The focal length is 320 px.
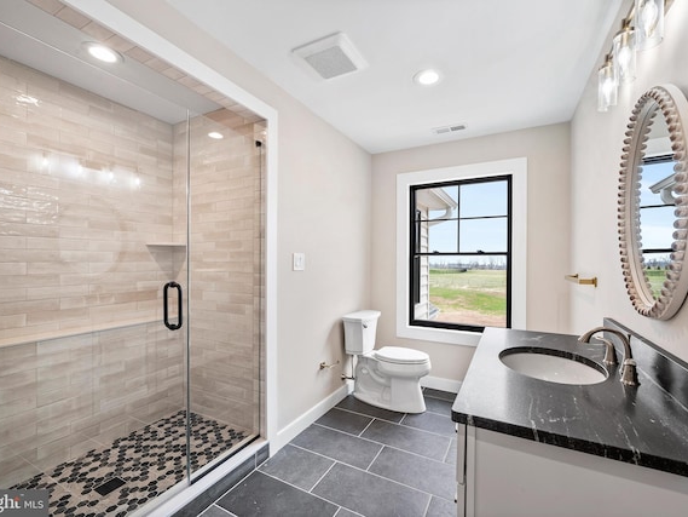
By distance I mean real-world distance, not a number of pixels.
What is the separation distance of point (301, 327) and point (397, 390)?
962mm

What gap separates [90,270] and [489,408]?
2417 millimetres

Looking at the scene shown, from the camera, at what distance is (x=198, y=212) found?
219 centimetres

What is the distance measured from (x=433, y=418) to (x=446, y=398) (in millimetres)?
414

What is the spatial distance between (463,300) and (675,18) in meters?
2.44

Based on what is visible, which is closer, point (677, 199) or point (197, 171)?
point (677, 199)

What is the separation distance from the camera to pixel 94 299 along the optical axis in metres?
2.14

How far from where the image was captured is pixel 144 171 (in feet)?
7.69

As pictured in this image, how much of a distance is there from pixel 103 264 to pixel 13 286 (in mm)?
435

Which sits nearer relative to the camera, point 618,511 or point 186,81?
point 618,511

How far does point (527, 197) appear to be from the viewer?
2663 millimetres

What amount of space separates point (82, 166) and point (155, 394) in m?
1.60

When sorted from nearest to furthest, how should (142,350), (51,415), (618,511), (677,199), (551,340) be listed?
(618,511) → (677,199) → (551,340) → (51,415) → (142,350)

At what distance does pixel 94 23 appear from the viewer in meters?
1.27

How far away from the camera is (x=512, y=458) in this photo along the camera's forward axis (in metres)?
0.78

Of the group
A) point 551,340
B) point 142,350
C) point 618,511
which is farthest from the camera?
point 142,350

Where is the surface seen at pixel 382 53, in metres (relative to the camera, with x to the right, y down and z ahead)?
(0.22, -1.13, 1.76)

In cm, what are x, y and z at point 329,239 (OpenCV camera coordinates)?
(-12, -16, 266)

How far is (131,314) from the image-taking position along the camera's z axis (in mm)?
2272

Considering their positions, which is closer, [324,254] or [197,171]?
[197,171]

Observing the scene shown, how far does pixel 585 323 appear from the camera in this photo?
1.97 meters

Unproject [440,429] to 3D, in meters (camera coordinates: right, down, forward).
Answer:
(0.70, 1.24, 2.30)

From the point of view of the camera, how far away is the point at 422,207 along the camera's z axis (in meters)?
3.28
